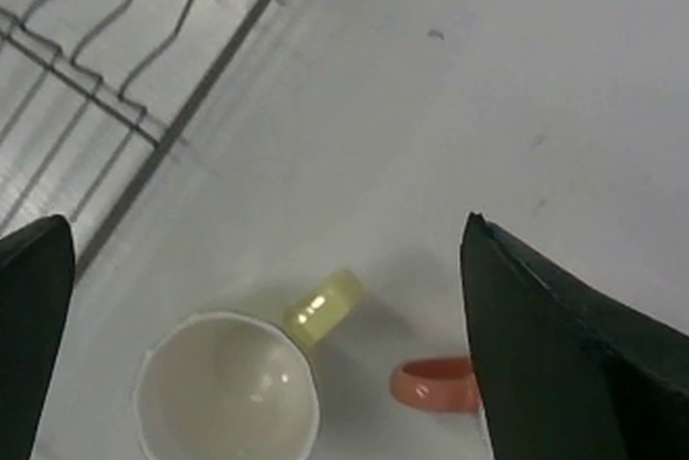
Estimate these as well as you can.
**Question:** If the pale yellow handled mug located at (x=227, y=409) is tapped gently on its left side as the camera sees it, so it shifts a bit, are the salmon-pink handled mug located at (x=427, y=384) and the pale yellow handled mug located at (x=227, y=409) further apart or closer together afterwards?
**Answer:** closer together

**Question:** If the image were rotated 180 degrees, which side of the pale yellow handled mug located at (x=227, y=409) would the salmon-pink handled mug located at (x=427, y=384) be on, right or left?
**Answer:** left

